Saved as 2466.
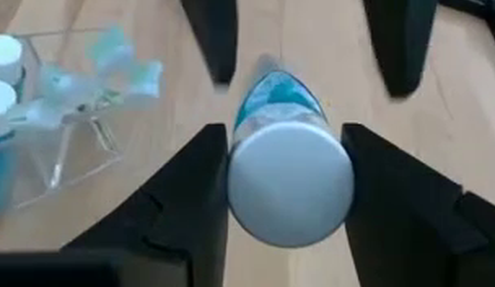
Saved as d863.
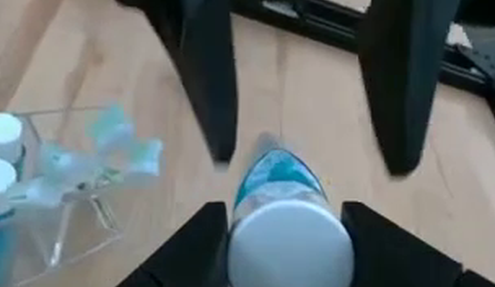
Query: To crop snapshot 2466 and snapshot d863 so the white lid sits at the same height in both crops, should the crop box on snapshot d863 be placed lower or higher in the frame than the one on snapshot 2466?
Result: lower
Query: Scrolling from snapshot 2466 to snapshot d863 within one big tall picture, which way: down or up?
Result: up
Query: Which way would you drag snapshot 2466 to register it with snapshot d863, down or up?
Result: down
